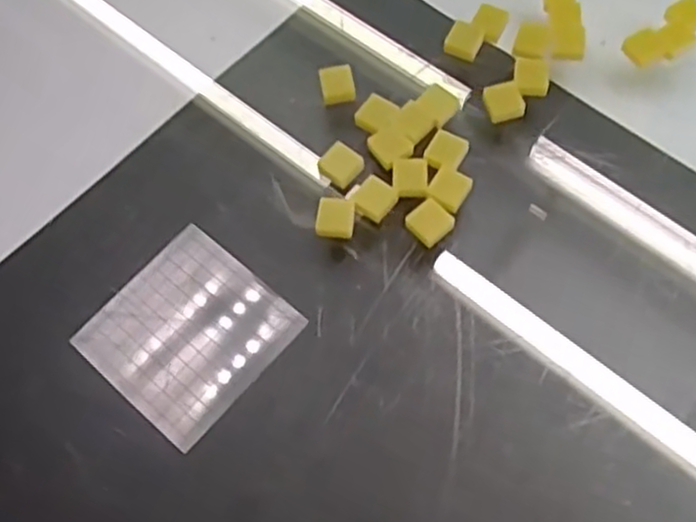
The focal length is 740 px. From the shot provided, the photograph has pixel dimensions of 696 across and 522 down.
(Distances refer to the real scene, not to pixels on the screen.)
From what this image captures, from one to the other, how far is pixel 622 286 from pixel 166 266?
2107 millimetres

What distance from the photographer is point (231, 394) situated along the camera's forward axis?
264.2 cm

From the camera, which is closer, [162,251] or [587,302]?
[587,302]

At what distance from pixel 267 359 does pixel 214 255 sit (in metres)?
0.435

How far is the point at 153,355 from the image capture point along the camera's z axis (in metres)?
2.704

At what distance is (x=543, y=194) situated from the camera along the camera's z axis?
3.270ft

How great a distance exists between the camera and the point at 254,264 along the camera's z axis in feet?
9.077

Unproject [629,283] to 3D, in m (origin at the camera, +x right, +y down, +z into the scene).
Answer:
(0.381, 0.031, 0.994)

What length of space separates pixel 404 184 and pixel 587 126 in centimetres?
88.7

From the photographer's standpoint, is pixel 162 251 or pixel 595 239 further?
pixel 162 251

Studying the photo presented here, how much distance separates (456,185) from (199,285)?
2.597 meters

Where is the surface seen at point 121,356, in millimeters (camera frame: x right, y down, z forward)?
(-843, 355, 2806)

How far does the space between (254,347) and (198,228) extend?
19.49 inches

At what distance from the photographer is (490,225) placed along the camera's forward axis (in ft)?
3.340

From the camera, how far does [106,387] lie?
2.653m

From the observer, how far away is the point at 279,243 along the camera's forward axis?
2737mm

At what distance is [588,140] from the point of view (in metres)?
1.033

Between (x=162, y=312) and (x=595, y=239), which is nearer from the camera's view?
(x=595, y=239)

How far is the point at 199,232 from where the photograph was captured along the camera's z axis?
2792mm

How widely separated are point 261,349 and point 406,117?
2.500 m

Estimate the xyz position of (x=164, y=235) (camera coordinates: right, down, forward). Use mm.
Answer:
(-690, -98, 2832)
